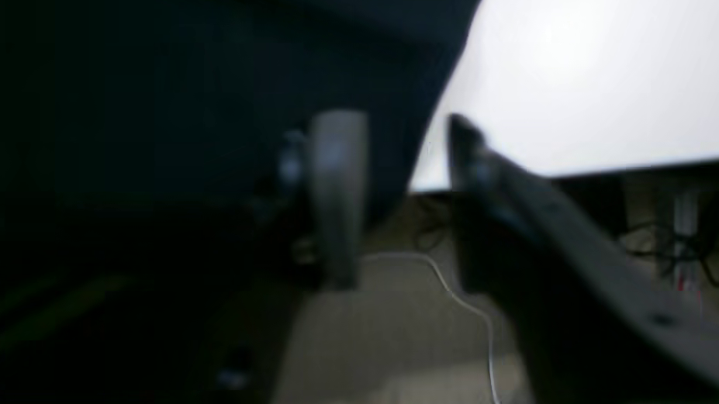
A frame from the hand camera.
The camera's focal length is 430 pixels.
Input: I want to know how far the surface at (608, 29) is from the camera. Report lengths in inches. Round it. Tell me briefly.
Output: The surface at (608, 29) is at a depth of 6 inches.
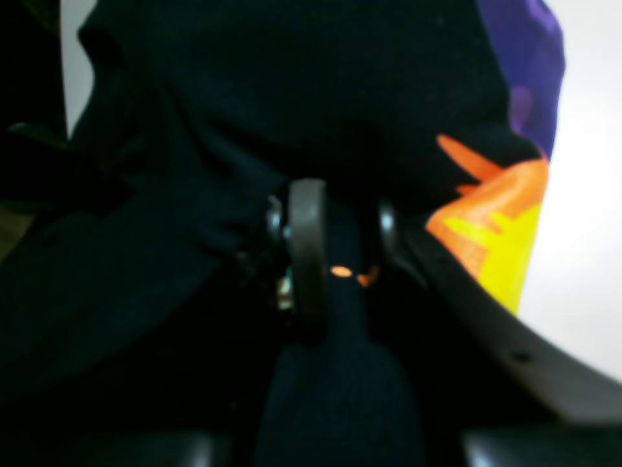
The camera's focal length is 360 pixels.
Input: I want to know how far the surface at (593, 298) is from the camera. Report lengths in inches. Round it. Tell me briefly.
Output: The surface at (593, 298) is at a depth of 5 inches.
